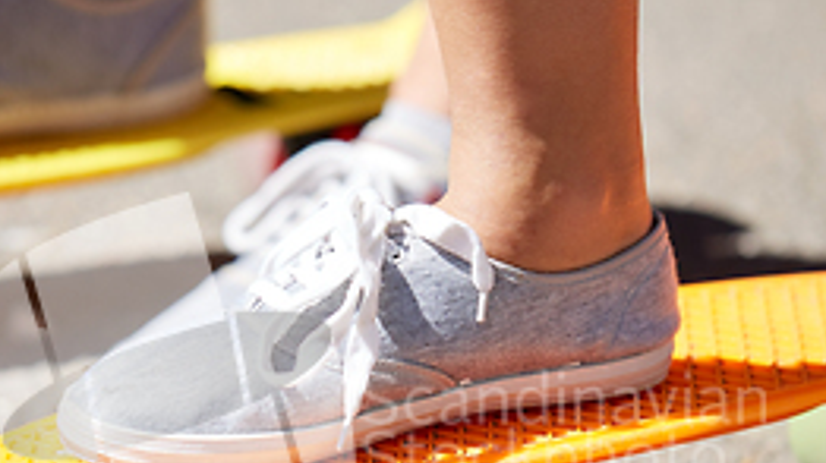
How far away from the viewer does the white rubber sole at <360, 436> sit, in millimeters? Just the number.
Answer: 892
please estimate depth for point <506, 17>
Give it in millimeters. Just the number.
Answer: 860
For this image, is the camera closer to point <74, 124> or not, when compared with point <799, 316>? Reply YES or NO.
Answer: NO.
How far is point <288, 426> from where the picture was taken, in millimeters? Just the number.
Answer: 871
